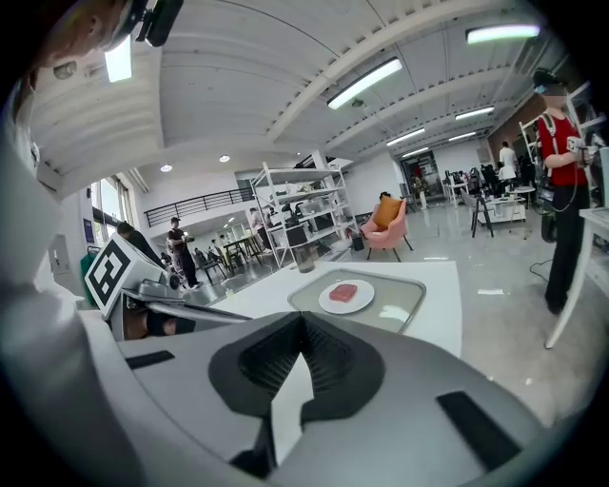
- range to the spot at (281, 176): 2.38 m.
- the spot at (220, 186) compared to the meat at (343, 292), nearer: The meat at (343, 292).
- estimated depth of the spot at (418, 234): 2.60 m.
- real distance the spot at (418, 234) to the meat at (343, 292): 3.26 m.
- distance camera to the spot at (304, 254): 0.66 m.
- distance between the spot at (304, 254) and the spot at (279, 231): 1.90 m.
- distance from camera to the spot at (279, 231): 2.50 m.
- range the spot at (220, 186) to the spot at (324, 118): 6.33 m.
